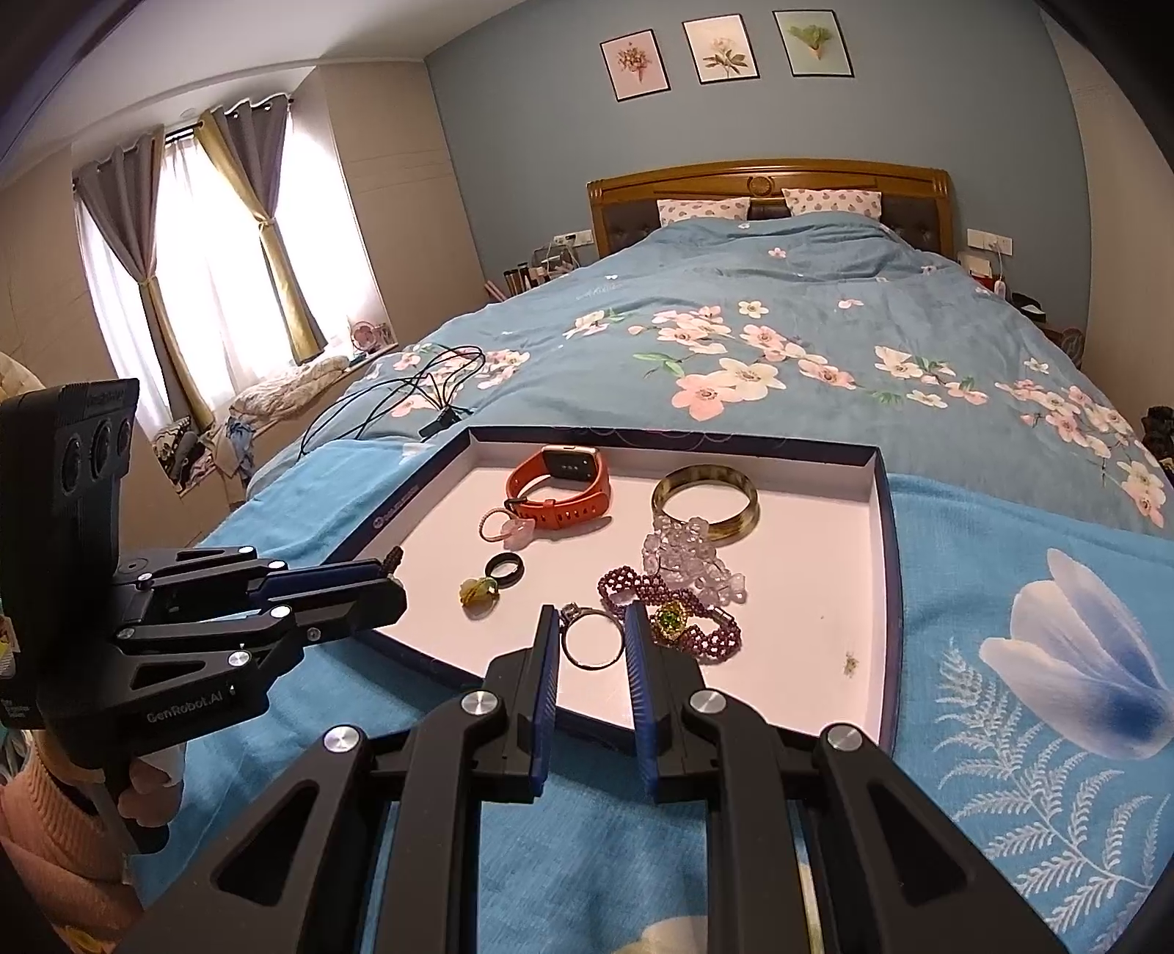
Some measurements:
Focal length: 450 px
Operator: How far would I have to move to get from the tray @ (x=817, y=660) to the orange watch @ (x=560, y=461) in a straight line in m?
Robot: 0.202m.
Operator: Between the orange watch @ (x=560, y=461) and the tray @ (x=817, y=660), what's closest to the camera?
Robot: The tray.
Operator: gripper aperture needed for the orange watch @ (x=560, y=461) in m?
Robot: 0.069m.
